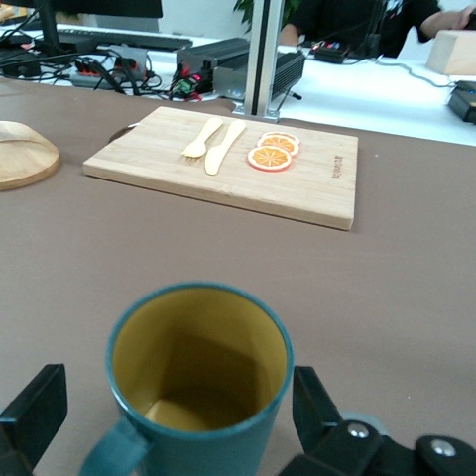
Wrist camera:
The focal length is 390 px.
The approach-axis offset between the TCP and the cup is 7 cm.
